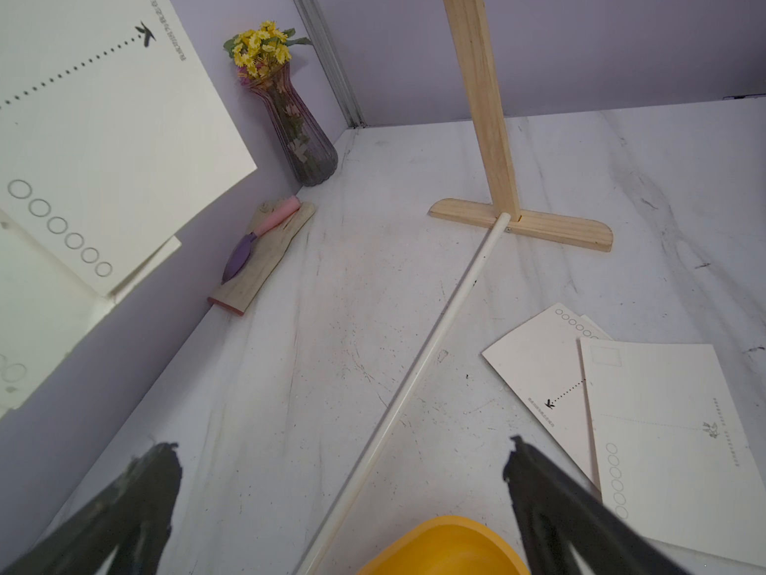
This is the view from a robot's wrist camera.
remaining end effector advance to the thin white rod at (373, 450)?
about 0.163 m
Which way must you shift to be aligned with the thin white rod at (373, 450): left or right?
right
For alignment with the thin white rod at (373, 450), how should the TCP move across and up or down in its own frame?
right: 0.026 m and down: 0.213 m
